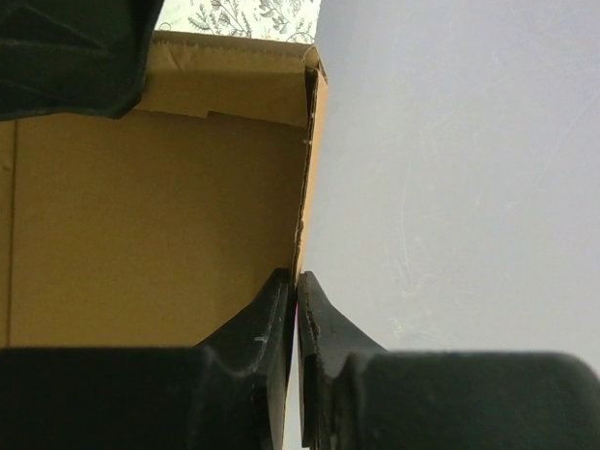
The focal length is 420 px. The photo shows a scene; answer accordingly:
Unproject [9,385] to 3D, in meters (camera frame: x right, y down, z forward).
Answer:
(-0.022, 0.012, 0.031)

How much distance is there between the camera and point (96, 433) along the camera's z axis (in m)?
0.029

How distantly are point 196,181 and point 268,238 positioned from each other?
0.036 m

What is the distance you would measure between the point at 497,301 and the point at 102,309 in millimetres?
460

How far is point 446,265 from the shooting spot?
1.697 ft

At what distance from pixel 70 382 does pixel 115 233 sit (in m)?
0.152

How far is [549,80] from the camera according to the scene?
476 millimetres

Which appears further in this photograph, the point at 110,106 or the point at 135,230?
the point at 135,230

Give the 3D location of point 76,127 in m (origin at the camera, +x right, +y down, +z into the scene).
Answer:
(-0.092, -0.040, 0.171)

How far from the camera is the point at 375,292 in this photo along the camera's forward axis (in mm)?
545

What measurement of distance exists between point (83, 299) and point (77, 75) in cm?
10.4

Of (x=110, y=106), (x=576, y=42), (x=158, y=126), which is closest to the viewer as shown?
(x=110, y=106)

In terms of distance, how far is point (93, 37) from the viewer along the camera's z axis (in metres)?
0.102

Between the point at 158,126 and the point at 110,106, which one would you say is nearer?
the point at 110,106

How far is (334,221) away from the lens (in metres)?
0.555

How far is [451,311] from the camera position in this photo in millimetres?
517

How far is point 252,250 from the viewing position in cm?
16.3

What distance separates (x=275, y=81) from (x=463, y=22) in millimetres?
471

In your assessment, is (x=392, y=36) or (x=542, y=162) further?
(x=392, y=36)

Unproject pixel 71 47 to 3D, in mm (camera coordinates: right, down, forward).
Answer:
(-55, -43, 99)

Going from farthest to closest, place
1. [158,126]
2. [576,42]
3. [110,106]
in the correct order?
[576,42] > [158,126] > [110,106]

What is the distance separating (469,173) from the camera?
50.6 cm

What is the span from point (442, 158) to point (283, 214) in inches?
15.94
